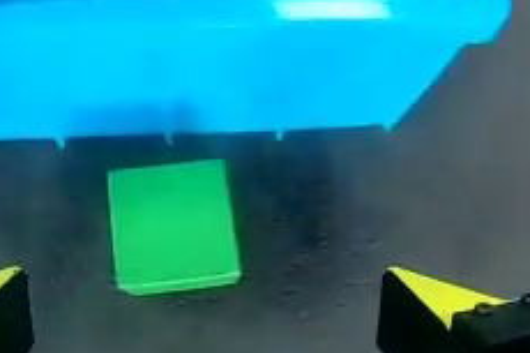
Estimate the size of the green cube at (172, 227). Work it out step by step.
Physical size ≈ 3.1 cm
Endpoints: (165, 165), (180, 291)
Size in pixels = √((180 - 165)² + (291 - 165)²) = 127 px
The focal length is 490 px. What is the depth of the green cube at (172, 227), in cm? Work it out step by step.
Depth = focal length × physical size / size in pixels = 490 × 3.1 / 127 = 12.0 cm
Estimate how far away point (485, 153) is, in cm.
15.1
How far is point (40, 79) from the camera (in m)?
0.112
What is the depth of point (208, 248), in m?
0.114
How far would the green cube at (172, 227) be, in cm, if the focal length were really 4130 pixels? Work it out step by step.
Depth = focal length × physical size / size in pixels = 4130 × 3.1 / 127 = 100.8 cm
